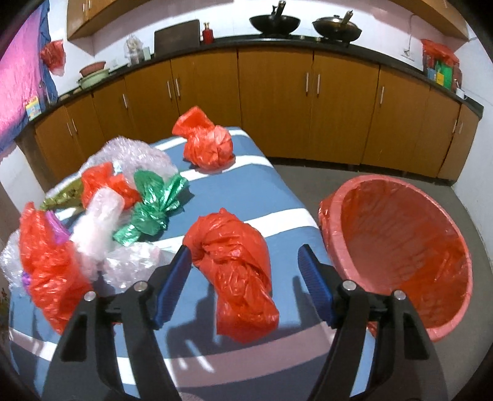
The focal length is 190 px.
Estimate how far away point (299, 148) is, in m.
1.065
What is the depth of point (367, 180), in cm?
25.9
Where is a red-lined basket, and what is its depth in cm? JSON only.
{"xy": [401, 250], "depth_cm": 28.7}
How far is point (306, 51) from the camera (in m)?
0.671
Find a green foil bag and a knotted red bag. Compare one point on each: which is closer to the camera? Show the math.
Green foil bag: at (154, 207), depth ≈ 20.8 cm
Knotted red bag: at (237, 271), depth ≈ 11.5 cm
Compare the depths: 11.5 < 20.8
Answer: knotted red bag
